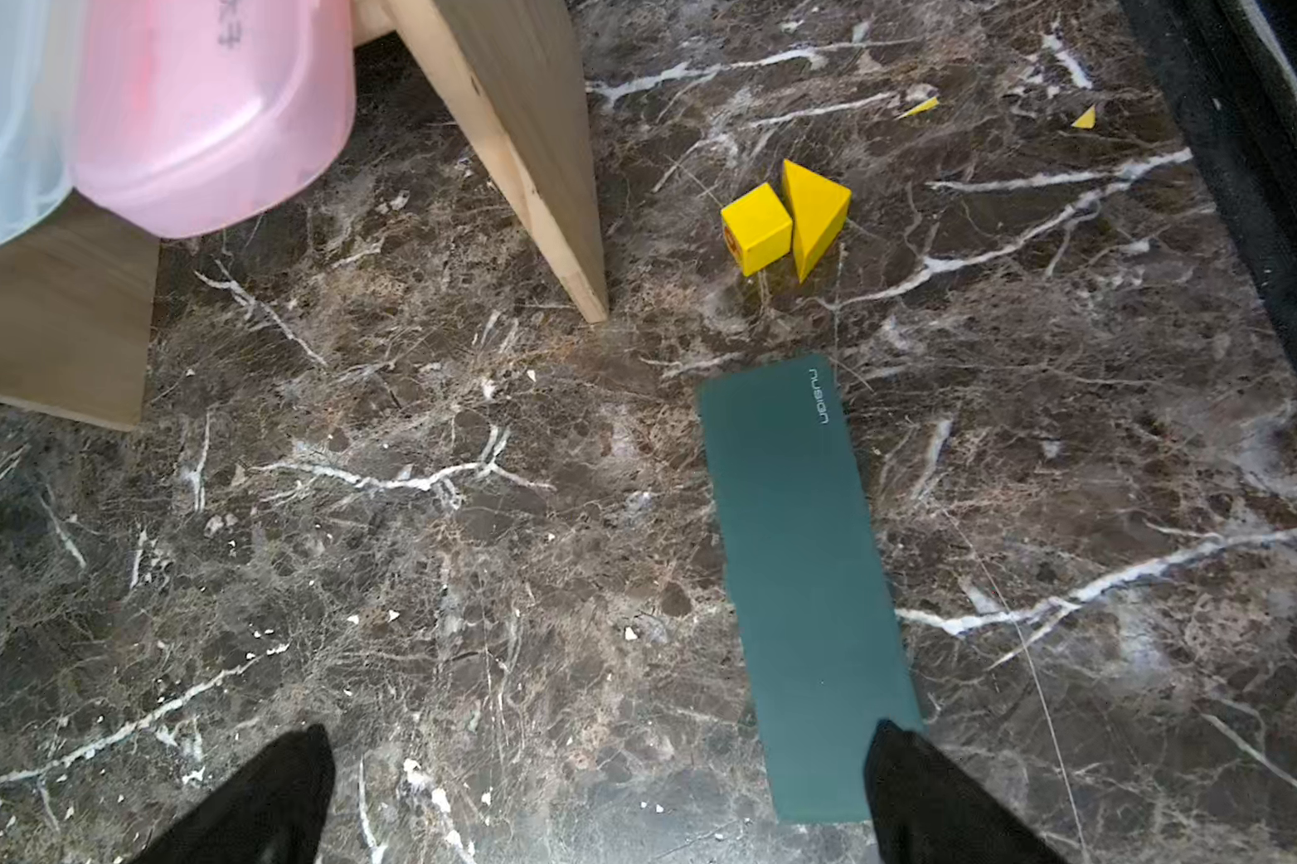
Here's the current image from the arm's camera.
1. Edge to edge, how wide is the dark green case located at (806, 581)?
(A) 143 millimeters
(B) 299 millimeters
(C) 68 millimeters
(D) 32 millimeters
C
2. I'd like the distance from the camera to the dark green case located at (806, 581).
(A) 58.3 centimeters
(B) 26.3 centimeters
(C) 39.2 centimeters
B
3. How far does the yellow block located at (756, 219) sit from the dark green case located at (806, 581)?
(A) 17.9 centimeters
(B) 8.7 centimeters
A
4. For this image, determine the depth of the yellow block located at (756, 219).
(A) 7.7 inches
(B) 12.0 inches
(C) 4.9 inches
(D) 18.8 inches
B
